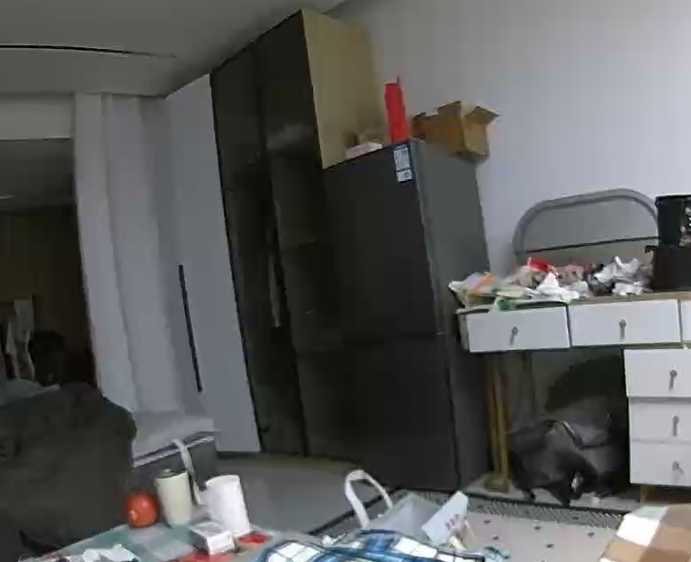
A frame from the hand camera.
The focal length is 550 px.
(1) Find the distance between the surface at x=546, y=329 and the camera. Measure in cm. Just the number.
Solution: 160.5
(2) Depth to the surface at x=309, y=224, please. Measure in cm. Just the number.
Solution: 249.4
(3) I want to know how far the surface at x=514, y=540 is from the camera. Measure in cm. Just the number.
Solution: 141.7
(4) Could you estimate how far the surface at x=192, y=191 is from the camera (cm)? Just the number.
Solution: 306.6
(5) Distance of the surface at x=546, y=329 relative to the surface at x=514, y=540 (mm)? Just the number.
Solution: 648
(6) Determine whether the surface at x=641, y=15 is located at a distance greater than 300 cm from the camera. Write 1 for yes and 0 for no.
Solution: 0
